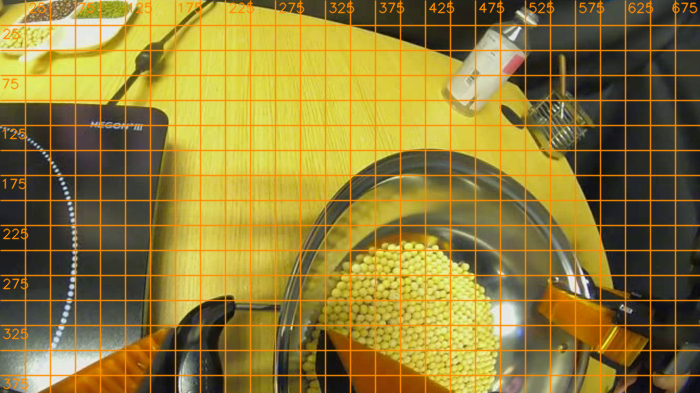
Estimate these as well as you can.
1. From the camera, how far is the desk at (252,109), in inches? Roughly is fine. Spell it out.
eleven inches
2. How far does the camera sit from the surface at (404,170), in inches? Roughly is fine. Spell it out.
eight inches
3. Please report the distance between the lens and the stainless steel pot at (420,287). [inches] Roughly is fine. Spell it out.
nine inches
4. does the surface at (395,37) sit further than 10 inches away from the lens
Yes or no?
yes
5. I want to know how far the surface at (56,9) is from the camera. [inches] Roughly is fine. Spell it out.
nine inches
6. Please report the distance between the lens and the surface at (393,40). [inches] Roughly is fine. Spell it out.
eighteen inches
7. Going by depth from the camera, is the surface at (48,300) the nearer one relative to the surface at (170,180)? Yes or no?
yes
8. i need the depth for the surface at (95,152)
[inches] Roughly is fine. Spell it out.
six inches
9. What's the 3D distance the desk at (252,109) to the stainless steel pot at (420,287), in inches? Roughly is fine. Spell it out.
eight inches
